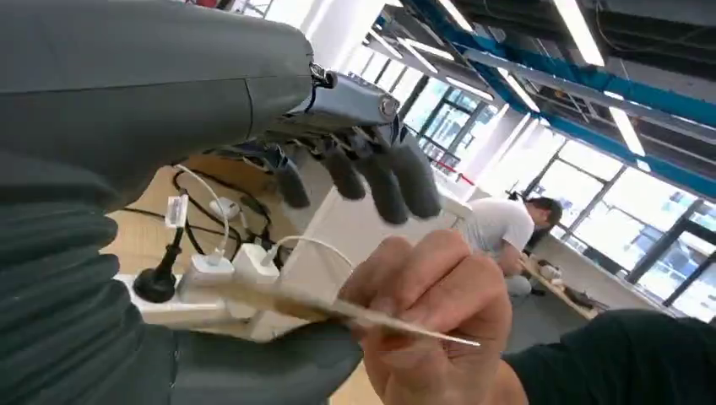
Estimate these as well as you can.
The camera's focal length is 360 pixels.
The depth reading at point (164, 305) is 334mm.
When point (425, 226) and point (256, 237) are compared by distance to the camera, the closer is point (425, 226).
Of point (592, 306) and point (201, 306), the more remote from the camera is point (592, 306).
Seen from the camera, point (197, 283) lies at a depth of 344mm.
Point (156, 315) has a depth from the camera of 327mm.
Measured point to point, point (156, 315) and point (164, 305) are 10mm apart.
